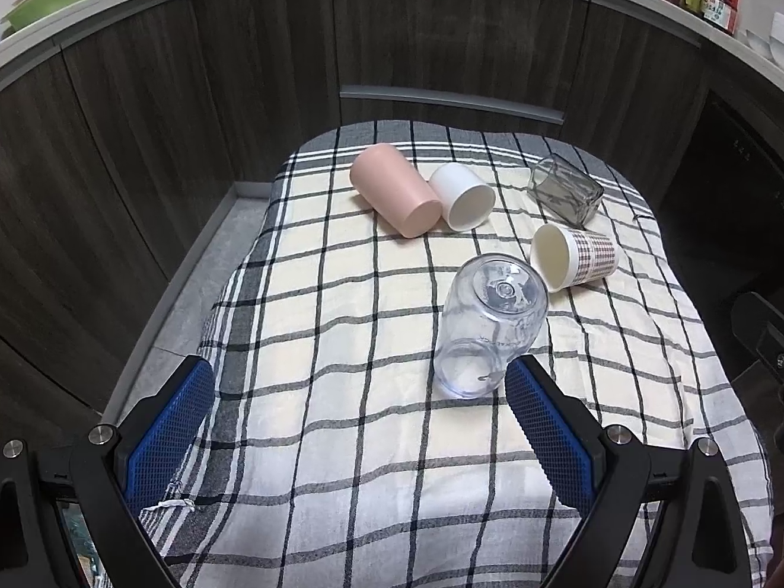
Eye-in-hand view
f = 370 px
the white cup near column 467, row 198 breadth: 8 cm.
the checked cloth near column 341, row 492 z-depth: 24 cm.
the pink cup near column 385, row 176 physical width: 7 cm.
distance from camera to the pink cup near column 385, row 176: 41 cm.
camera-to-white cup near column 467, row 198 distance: 40 cm.
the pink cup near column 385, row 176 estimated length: 12 cm.
